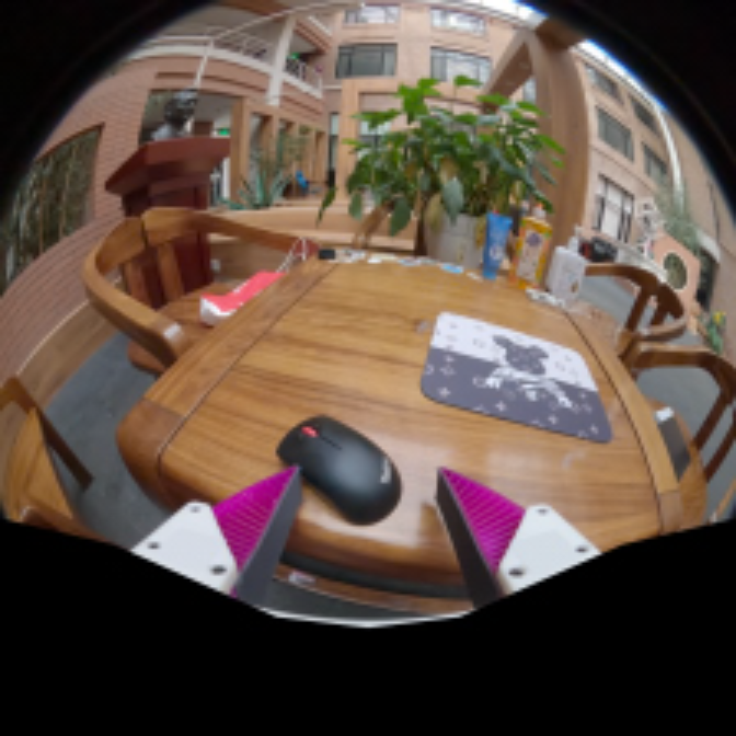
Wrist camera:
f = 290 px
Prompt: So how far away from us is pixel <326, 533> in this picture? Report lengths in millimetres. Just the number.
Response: 170

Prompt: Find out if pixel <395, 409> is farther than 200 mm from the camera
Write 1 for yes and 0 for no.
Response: 1

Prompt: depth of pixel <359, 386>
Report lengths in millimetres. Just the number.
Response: 292

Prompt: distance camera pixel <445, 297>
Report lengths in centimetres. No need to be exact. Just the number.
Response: 50

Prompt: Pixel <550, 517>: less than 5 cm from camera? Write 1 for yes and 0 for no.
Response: 0

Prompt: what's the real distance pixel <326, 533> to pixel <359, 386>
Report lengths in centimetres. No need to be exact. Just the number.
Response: 16

